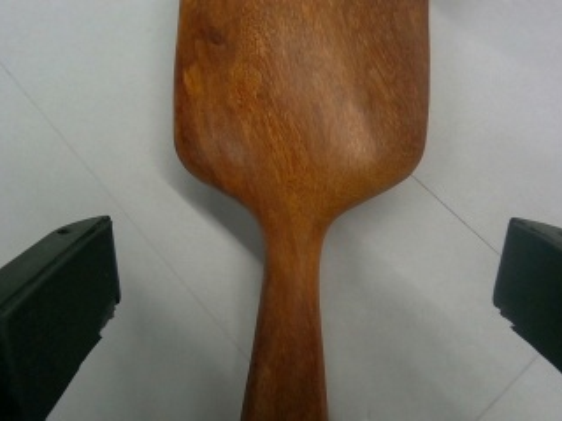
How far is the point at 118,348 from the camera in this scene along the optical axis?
13.7 cm

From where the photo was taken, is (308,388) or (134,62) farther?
(134,62)

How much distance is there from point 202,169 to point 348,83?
0.167ft

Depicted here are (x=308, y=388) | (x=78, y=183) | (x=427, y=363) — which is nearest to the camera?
(x=308, y=388)

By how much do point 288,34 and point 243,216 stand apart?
0.067 metres

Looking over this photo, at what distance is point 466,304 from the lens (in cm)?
13.8

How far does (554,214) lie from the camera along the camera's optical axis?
0.477 feet

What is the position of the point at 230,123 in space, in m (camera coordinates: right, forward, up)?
(-0.015, 0.115, 0.026)

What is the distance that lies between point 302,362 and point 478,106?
0.415 feet

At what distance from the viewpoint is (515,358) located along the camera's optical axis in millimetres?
133

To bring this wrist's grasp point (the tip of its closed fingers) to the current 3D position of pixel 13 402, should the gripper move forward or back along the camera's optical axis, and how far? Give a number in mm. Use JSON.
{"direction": "back", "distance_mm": 57}

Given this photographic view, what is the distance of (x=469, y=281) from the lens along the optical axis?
140 millimetres

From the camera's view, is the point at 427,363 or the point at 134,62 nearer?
the point at 427,363

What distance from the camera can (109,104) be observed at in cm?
16.2

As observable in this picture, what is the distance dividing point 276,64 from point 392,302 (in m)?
0.091

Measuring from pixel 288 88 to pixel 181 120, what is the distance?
1.36 inches

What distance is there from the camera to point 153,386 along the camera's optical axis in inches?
5.27

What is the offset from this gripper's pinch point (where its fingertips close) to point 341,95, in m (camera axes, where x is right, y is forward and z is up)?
(0.012, 0.002, 0.041)

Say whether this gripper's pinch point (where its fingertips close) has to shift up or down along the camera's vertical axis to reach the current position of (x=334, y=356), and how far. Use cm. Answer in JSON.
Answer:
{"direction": "down", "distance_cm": 4.5}

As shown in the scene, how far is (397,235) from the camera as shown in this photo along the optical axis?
14.5cm

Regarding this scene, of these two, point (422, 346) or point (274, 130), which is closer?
point (274, 130)

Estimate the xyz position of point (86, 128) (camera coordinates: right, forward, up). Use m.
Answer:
(-0.083, 0.160, 0.035)

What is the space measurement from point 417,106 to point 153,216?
103 mm

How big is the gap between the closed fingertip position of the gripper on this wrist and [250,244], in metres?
0.038

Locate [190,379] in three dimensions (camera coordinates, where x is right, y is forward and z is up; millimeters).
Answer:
(-32, 134, -60)

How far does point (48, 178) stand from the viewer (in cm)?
15.4

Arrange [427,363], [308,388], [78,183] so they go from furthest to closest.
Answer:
[78,183], [427,363], [308,388]
